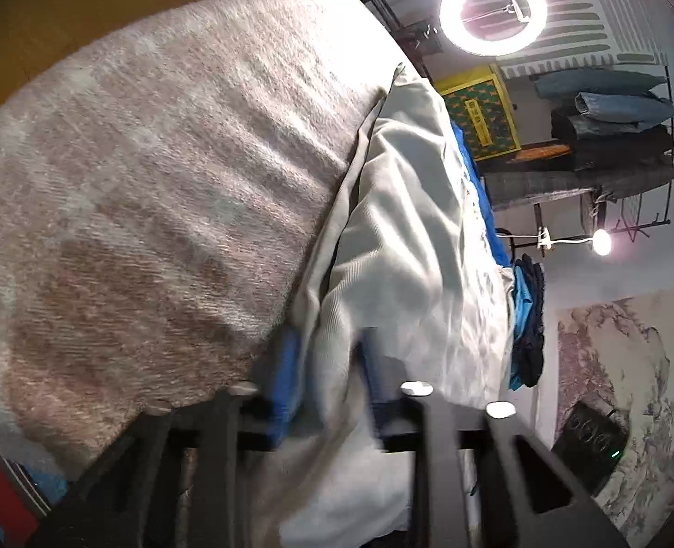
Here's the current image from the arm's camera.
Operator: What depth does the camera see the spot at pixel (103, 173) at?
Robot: Close to 8.0 cm.
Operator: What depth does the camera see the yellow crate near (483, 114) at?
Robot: Close to 88.9 cm.
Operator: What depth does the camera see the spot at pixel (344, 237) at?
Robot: Close to 16.2 cm.
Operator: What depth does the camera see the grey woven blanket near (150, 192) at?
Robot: Close to 9.6 cm.
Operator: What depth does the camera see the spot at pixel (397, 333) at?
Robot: Close to 16.8 cm.
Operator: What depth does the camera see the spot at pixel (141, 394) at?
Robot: Close to 8.3 cm.
